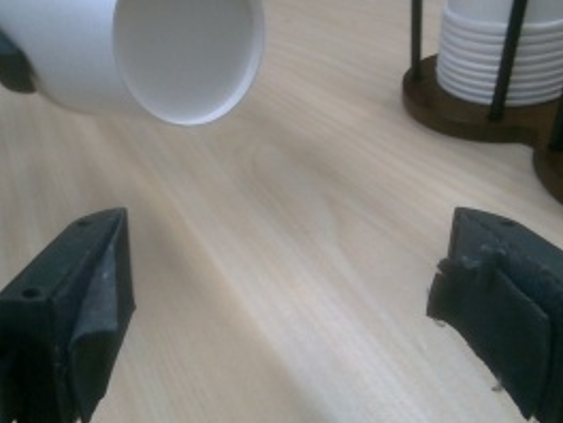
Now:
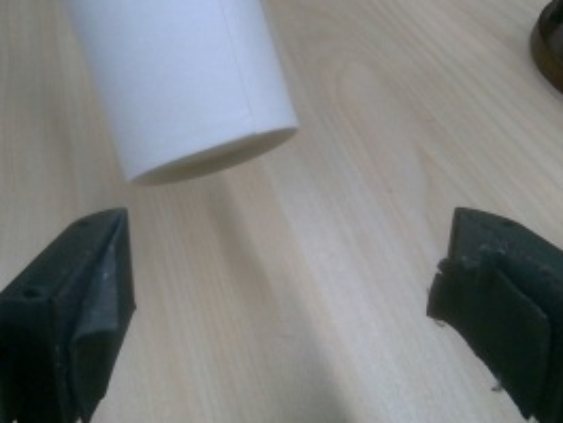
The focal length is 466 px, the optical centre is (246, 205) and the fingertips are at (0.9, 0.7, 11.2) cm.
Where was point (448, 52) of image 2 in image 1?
[339, 120]
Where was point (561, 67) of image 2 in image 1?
[428, 111]
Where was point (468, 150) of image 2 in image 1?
[366, 188]
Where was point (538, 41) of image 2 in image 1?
[406, 98]
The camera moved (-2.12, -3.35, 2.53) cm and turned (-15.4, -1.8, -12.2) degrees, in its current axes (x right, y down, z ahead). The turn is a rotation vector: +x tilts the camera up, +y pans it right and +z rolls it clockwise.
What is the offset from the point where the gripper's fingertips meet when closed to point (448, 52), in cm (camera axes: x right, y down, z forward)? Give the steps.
Match in image 1: (339, 120)
Lens distortion: small
Without the rotation = (339, 120) rotated by (15.4, 1.8, 12.2) degrees = (394, 7)
Disparity in x = 394 - 448 = -54 px
Pixels from centre = 394 - 246 = 148 px
Depth = (focal length · move right - pixels from centre · move ahead) / disparity = (466 · (-2.12) - 148 · 2.53) / (-54) = (-987.92 - 374.44) / (-54) = -1362.36 / (-54) = 25.2 cm
Right of the camera = (x - centre x) · depth / focal length = (448 - 246) · 25.2 / 466 = 10.9 cm
Down from the camera = (y - centre y) · depth / focal length = (52 - 205) · 25.2 / 466 = -8.3 cm
From the fingertips = (right, down, depth) - fingertips = (10.9, -8.3, 25.2) - (0.9, 0.7, 11.2) = (10.0, -9.0, 14.0) cm
Is that point where the fingertips would close? no
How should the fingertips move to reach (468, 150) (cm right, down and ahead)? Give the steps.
Match in image 1: (366, 188)
Lens distortion: small
Without the rotation = (366, 188) rotated by (15.4, 1.8, 12.2) degrees = (402, 88)
Disparity in x = 402 - 468 = -66 px
Pixels from centre = 402 - 246 = 156 px
Depth = (focal length · move right - pixels from centre · move ahead) / disparity = (466 · (-2.12) - 156 · 2.53) / (-66) = (-987.92 - 394.68) / (-66) = -1382.6 / (-66) = 20.9 cm
Right of the camera = (x - centre x) · depth / focal length = (468 - 246) · 20.9 / 466 = 10.0 cm
Down from the camera = (y - centre y) · depth / focal length = (150 - 205) · 20.9 / 466 = -2.5 cm
From the fingertips = (right, down, depth) - fingertips = (10.0, -2.5, 20.9) - (0.9, 0.7, 11.2) = (9.1, -3.2, 9.7) cm
Is that point where the fingertips would close? no
